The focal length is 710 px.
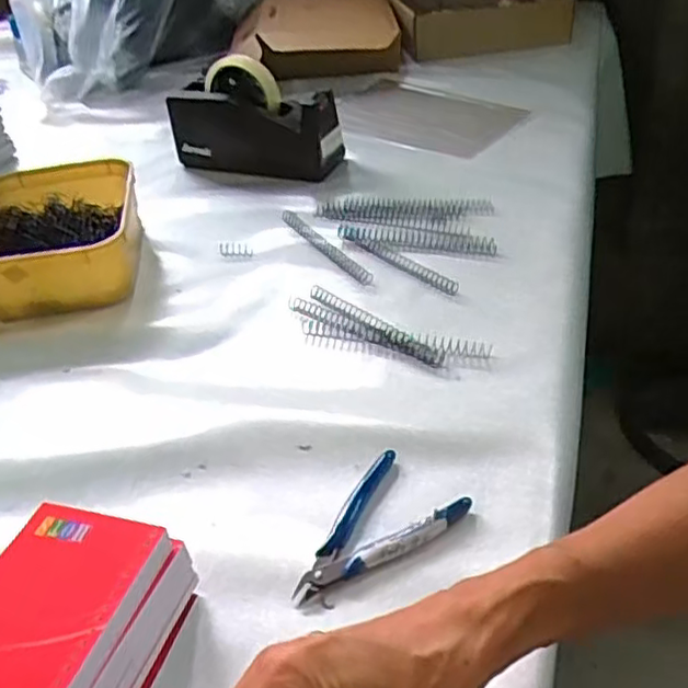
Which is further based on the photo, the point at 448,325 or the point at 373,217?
the point at 373,217

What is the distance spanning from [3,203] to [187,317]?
27.8 cm

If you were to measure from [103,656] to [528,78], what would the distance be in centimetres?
102.6

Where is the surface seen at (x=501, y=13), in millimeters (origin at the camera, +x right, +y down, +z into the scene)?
(284, -597, 1292)

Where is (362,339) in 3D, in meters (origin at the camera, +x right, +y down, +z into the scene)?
(0.015, -0.004, 0.608)

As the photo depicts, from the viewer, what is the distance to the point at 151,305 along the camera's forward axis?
2.244ft

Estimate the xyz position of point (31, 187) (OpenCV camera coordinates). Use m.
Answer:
(-0.346, -0.173, 0.791)

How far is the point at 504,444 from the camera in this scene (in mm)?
488

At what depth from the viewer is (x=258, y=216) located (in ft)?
2.632

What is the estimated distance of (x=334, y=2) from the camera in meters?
1.348

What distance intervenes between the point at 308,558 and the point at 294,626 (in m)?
0.045

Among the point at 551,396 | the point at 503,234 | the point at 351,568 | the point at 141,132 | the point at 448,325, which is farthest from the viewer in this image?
the point at 141,132

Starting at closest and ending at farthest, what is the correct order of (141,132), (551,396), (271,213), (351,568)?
(351,568) → (551,396) → (271,213) → (141,132)

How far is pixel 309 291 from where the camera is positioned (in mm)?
656

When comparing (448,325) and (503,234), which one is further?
(503,234)

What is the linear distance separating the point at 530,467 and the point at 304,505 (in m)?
0.152

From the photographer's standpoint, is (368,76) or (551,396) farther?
(368,76)

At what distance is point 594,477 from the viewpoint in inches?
62.20

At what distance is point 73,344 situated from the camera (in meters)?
0.645

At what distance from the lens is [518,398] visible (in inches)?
20.65

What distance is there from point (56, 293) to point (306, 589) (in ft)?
1.321

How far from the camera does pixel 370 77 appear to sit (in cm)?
115.7

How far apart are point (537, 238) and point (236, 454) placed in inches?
15.34
